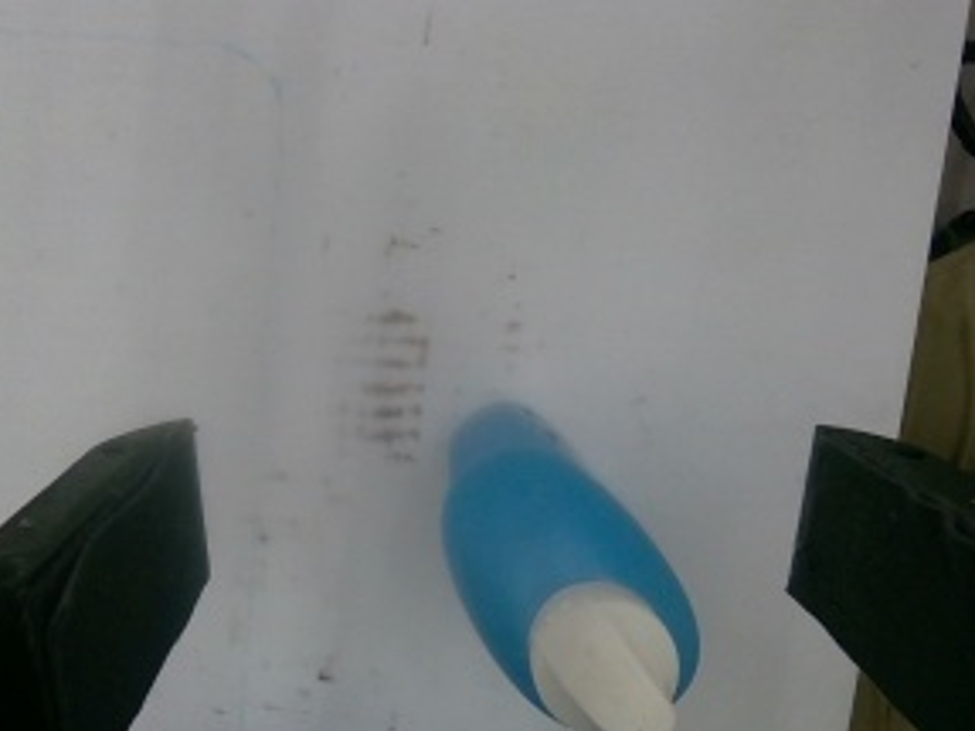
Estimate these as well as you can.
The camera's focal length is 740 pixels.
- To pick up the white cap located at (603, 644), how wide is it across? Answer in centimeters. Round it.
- about 3 cm
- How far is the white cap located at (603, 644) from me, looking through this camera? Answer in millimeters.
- about 163 mm
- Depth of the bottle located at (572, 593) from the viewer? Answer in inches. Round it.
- about 7 in
